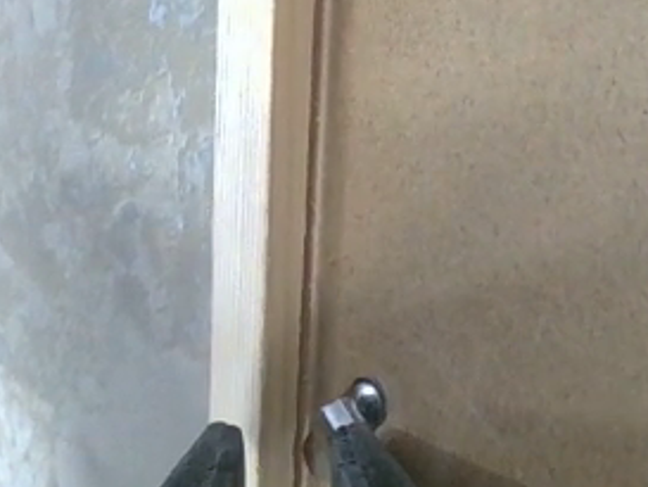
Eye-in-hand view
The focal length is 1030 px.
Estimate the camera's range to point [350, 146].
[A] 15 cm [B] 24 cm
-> A
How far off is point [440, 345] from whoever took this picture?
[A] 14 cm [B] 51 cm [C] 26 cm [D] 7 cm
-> A
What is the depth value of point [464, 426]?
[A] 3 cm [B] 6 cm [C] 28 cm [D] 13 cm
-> D
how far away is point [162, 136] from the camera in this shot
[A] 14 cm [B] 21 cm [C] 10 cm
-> B
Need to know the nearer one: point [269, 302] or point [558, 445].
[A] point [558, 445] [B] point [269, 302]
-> A
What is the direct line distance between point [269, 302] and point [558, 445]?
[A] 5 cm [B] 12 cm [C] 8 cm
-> A
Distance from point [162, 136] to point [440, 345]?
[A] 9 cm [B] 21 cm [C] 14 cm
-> A
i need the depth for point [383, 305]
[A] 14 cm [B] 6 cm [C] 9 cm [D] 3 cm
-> A
